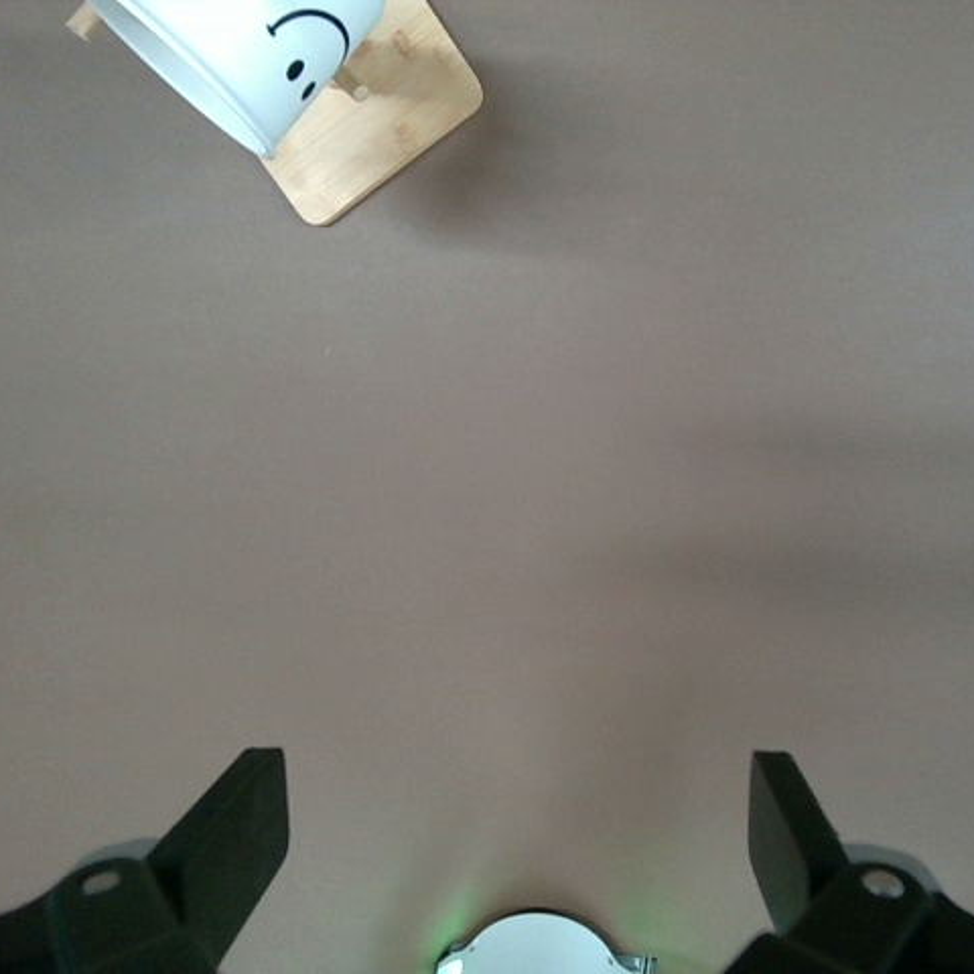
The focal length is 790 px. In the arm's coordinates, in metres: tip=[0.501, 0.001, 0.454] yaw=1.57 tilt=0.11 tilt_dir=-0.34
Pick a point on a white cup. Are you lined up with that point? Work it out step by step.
White cup: pixel (248, 61)
Where the gripper would land: (576, 461)
Offset right in the image: about -0.114 m
Offset up in the image: about 0.201 m
Image right, in the arm's axes = (cos(yaw), sin(yaw)) = (cos(1.57), sin(1.57)) = (0.001, 1.000)
Image up, in the arm's axes = (-sin(yaw), cos(yaw)) = (-1.000, 0.001)
Move = offset right * image right + offset up * image up = -0.114 * (0.001, 1.000) + 0.201 * (-1.000, 0.001) = (-0.201, -0.114) m
Goal = tip + move = (0.501, 0.001) + (-0.201, -0.114) = (0.300, -0.113) m
Distance to move = sqrt((-0.201)^2 + (-0.114)^2) = 0.231 m
Lined up (within 0.02 m)? 0.231 >= 0.02, so no
